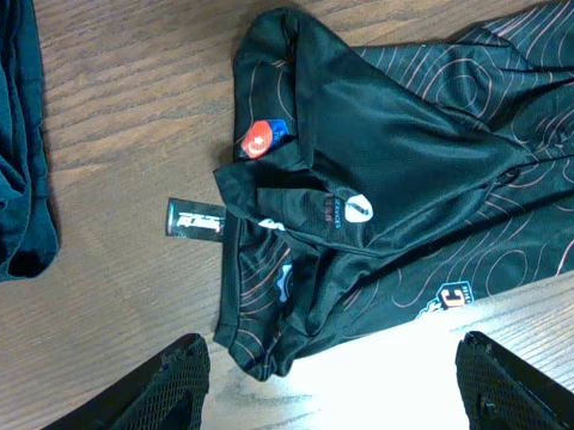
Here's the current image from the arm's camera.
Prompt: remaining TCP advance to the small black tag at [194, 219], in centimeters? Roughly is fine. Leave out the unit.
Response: 21

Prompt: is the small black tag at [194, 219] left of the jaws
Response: Yes

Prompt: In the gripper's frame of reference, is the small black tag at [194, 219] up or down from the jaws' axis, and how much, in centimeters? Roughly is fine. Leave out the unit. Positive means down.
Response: 7

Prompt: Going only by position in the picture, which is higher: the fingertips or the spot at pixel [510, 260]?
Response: The spot at pixel [510, 260]

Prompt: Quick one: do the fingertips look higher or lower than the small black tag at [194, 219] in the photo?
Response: Lower

